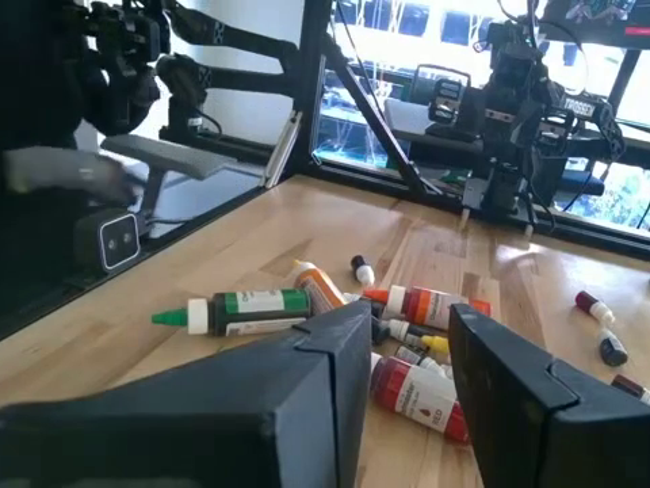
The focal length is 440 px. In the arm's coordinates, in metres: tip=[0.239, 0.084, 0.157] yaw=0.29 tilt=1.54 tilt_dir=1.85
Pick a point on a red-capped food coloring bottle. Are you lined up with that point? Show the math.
Red-capped food coloring bottle: pixel (412, 392)
Going straight down, the gripper lands: below the picture
Offset right in the picture ~ 0.039 m
Offset up in the picture ~ 0.145 m
Picture right, in the arm's axes = (cos(yaw), sin(yaw)) = (cos(0.29), sin(0.29)) = (0.958, 0.286)
Picture up, in the arm's axes = (-sin(yaw), cos(yaw)) = (-0.286, 0.958)
Move = offset right * picture right + offset up * picture up = 0.039 * (0.958, 0.286) + 0.145 * (-0.286, 0.958) = (-0.004, 0.150) m
New position = tip + move = (0.239, 0.084) + (-0.004, 0.150) = (0.235, 0.234) m
Length of the move = sqrt((-0.004)**2 + 0.150**2) = 0.150 m
Lined up (within 0.02 m)? 0.150 >= 0.02, so no
